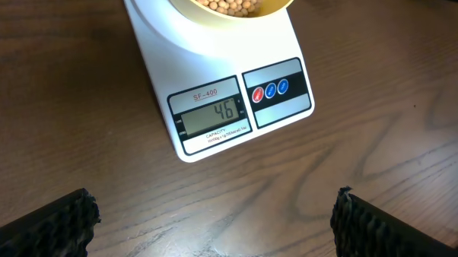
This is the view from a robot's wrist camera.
### teleop check: sideways distance from claw to the scale seen at <228, 74>? In centimetres, please.
right by 1.1 centimetres

### gap between jaw tips and the grey display seen at <218, 112>?
1) 6.8 centimetres
2) 1.7 centimetres
3) 13.4 centimetres
4) 3.4 centimetres
3)

### To point my fingers straight at the scale seen at <228, 74>, up or down in my image?
1) up
2) down
1)

